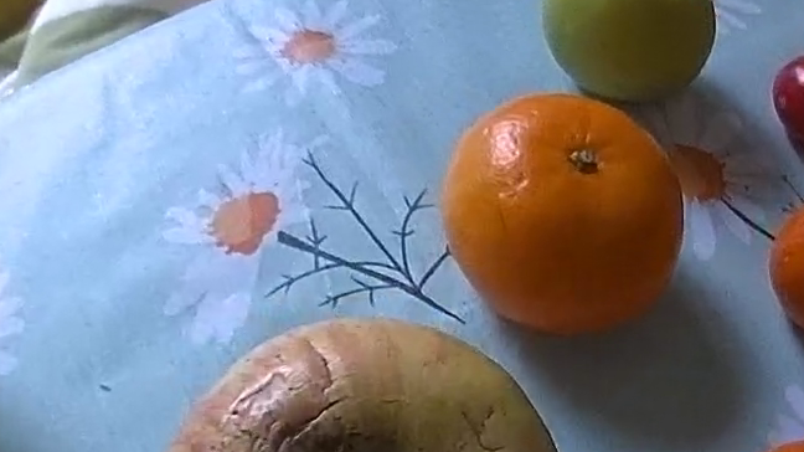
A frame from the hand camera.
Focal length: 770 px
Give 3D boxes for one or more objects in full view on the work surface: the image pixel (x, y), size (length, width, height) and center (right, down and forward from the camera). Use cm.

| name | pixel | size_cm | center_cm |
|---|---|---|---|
| large orange | [561, 211] | [5.3, 4.5, 4.4] | [3.7, 0.2, 17.8] |

